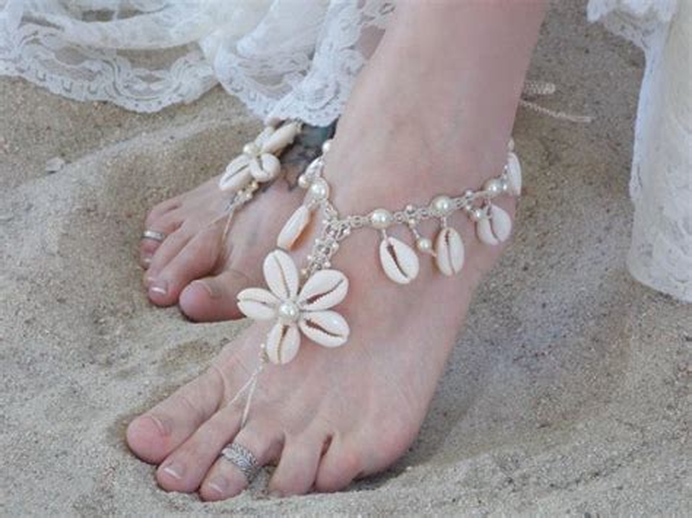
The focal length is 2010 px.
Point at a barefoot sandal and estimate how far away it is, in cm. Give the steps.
Location: (330, 286)
Edges: (228, 403), (520, 169)
Apparent size = √((520 − 228)² + (403 − 169)²) = 374 px
Real size ≈ 16.3 cm
Depth = focal length × real size ÷ apparent size = 2010 × 16.3 ÷ 374 = 87.6 cm
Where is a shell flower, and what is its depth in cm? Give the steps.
Location: (297, 307)
Edges: (248, 288), (348, 333)
Apparent size = √((348 − 248)² + (333 − 288)²) = 110 px
Real size ≈ 4.7 cm
Depth = focal length × real size ÷ apparent size = 2010 × 4.7 ÷ 110 = 85.9 cm
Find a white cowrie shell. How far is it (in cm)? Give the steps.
Location: (326, 329)
Edges: (300, 321), (348, 334)
Apparent size = √((348 − 300)² + (334 − 321)²) = 50 px
Real size ≈ 2.2 cm
Depth = focal length × real size ÷ apparent size = 2010 × 2.2 ÷ 50 = 88.4 cm
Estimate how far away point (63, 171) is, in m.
1.08
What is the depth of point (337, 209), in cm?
88.6
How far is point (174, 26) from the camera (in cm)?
112.9
